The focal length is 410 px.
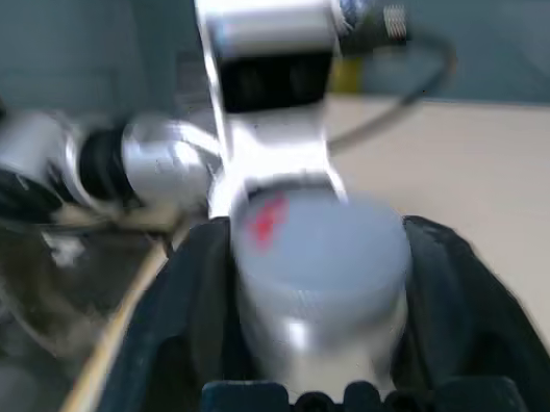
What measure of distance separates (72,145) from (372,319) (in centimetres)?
23.2

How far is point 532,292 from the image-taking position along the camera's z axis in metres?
0.349

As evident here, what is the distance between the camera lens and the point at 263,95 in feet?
0.622

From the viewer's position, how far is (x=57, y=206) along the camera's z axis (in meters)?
0.285

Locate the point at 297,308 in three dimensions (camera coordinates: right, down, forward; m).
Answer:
(0.005, 0.024, 0.095)

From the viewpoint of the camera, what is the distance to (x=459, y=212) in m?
0.442

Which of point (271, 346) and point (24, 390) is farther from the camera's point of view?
point (24, 390)

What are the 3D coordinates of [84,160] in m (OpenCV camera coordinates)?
(-0.120, -0.029, 0.258)

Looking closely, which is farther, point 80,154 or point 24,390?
point 24,390

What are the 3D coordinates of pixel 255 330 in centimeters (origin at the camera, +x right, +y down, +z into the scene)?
(-0.5, 3.2, 10.5)

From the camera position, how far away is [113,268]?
1.160m

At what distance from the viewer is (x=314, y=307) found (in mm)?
94

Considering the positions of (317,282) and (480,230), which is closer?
(317,282)

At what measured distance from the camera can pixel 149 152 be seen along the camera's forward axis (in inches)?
9.60

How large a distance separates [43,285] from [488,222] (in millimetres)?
847

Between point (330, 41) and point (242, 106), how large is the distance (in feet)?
0.168

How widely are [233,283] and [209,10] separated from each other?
0.120m

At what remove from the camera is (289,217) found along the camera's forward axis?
11.5 centimetres

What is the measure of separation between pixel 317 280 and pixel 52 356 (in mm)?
1078

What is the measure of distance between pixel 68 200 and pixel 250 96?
165mm

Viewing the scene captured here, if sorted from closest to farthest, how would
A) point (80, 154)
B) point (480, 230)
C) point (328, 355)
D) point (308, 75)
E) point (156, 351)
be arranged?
point (156, 351), point (328, 355), point (308, 75), point (80, 154), point (480, 230)

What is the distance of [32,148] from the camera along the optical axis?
268mm

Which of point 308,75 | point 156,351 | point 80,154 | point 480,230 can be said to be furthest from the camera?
point 480,230
